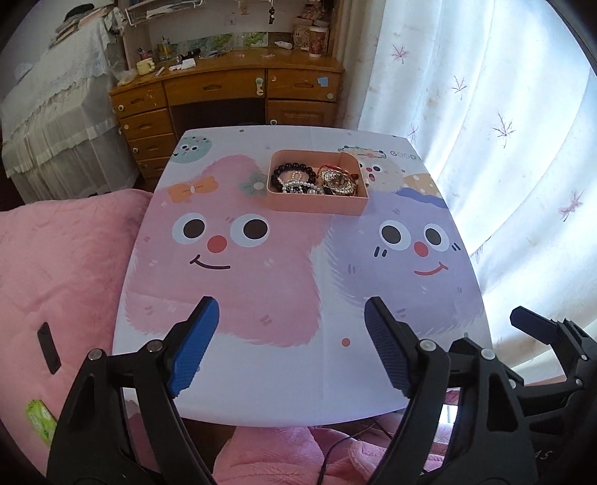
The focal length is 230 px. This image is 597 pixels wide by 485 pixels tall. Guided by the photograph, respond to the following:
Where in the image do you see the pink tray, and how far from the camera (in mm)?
[317, 203], 397 mm

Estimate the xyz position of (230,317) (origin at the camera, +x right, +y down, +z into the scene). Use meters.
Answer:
(-0.090, 0.120, 0.305)

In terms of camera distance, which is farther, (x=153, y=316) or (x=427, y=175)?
(x=427, y=175)

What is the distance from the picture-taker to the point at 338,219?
413mm

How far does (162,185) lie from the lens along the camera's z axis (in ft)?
1.455

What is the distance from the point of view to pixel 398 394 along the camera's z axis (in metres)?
0.248

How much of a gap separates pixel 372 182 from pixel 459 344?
1.416 feet

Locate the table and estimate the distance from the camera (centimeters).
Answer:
(261, 388), 25.2 centimeters

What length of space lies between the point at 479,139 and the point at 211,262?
554 mm

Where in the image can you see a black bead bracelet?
[289,172]

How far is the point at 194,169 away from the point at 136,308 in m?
0.322

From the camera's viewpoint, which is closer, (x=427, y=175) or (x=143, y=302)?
(x=143, y=302)

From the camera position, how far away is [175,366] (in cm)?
6.4

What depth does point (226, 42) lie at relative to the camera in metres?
1.026

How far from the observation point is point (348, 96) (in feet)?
2.760

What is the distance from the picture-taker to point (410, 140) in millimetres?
601

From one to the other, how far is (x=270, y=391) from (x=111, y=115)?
1462 millimetres

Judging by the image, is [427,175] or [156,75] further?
[156,75]

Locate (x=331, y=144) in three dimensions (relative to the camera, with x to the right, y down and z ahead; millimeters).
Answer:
(100, -227, 548)

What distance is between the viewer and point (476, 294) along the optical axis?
1.097 ft
